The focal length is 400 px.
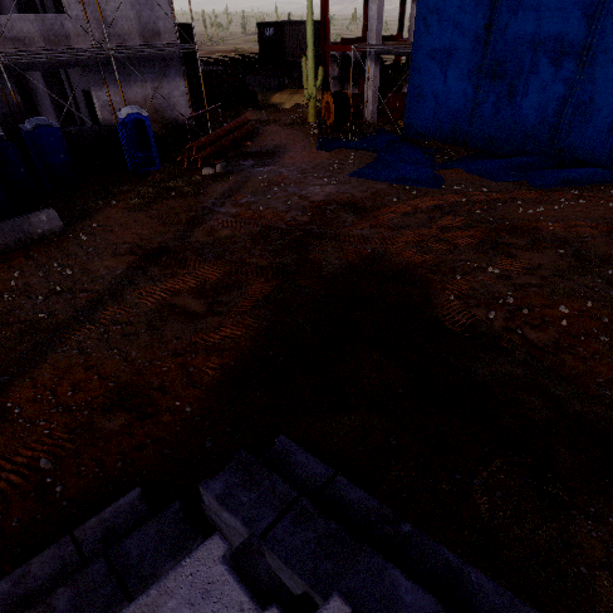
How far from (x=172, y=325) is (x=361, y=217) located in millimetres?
7548

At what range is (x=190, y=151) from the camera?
1868 cm

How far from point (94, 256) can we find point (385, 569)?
37.4 feet

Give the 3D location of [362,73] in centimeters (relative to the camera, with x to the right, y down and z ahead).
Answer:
(404, -1653, 3018)

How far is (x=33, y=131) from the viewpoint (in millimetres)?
15700

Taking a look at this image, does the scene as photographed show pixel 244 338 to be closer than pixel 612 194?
Yes

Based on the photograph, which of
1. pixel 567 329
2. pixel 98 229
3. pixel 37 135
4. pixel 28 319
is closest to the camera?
pixel 567 329

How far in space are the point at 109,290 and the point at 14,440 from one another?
4.53 meters

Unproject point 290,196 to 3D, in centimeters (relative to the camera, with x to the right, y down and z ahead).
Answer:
(-58, -406, 1555)

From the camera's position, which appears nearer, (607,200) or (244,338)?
(244,338)

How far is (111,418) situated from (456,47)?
69.9 feet

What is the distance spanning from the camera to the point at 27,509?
5369 millimetres

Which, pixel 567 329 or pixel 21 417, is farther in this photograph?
pixel 567 329

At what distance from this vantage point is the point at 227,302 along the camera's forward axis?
9793mm

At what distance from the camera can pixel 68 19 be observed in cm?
1757

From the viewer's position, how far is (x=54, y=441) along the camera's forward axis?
6284 millimetres

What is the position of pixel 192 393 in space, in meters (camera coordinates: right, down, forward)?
(-2.02, 1.58, 7.10)

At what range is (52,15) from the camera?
17.2 meters

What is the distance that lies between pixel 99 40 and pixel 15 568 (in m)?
20.7

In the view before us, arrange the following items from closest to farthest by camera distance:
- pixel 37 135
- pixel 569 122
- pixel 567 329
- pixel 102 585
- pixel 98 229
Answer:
pixel 102 585
pixel 567 329
pixel 98 229
pixel 37 135
pixel 569 122

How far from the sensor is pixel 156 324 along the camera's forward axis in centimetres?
892

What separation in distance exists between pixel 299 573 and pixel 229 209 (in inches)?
512

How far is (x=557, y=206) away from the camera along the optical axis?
13723mm
